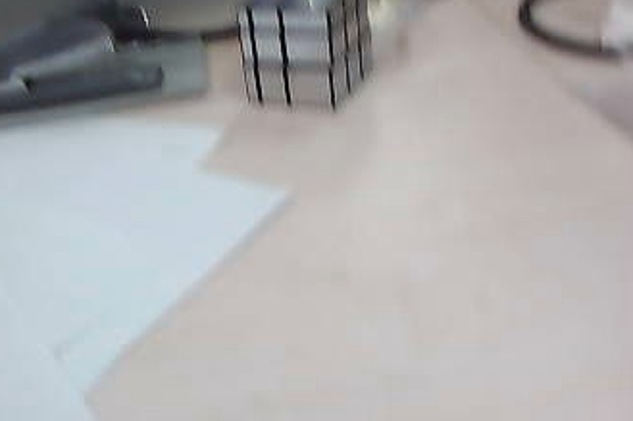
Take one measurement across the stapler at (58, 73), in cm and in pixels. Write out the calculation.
Real size ≈ 5.8 cm
Opposite edges: (50, 19), (65, 112)
Apparent size = √((65 − 50)² + (112 − 19)²) = 94 px
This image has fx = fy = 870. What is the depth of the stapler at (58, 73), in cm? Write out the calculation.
Distance = focal length × real size / apparent size = 870 × 5.8 / 94 = 53.7 cm
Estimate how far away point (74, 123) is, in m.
0.54
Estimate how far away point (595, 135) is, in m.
0.43
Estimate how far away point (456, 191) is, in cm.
40.9
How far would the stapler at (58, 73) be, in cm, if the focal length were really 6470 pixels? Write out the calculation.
Distance = focal length × real size / apparent size = 6470 × 5.8 / 94 = 399.2 cm
